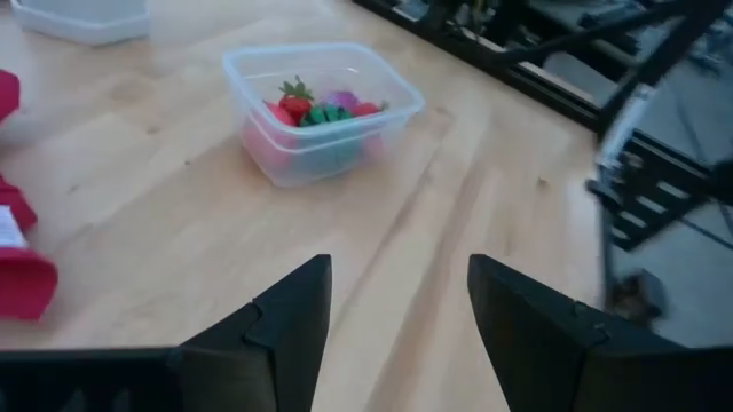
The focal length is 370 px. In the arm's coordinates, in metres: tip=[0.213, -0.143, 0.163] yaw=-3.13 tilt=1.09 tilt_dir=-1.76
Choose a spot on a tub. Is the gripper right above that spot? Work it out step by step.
Tub: at (322, 111)
Spot straight below the gripper: (289, 407)
Error right in the picture ~ -0.012 m (measured in the arm's xy plane; from this camera angle, the point appears right of the landing spot)
Error up in the picture ~ 0.250 m
Picture right, in the arm's axes = (cos(yaw), sin(yaw)) = (cos(-3.13), sin(-3.13)) = (-1.000, -0.012)
Picture up, in the arm's axes = (-sin(yaw), cos(yaw)) = (0.012, -1.000)
Move = error right * picture right + error up * picture up = -0.012 * (-1.000, -0.012) + 0.250 * (0.012, -1.000) = (0.015, -0.250) m
Target = tip + move = (0.213, -0.143) + (0.015, -0.250) = (0.228, -0.393) m
Length of the move = sqrt(0.015**2 + (-0.250)**2) = 0.250 m
Lined up (within 0.02 m)? 0.250 >= 0.02, so no
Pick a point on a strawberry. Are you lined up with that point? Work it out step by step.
Strawberry: at (296, 97)
Spot straight below the gripper: (289, 407)
Error right in the picture ~ -0.040 m
Error up in the picture ~ 0.266 m
Picture right, in the arm's axes = (cos(yaw), sin(yaw)) = (cos(-3.13), sin(-3.13)) = (-1.000, -0.012)
Picture up, in the arm's axes = (-sin(yaw), cos(yaw)) = (0.012, -1.000)
Move = error right * picture right + error up * picture up = -0.040 * (-1.000, -0.012) + 0.266 * (0.012, -1.000) = (0.043, -0.266) m
Target = tip + move = (0.213, -0.143) + (0.043, -0.266) = (0.256, -0.409) m
Length of the move = sqrt(0.043**2 + (-0.266)**2) = 0.269 m
Lined up (within 0.02 m)? 0.269 >= 0.02, so no
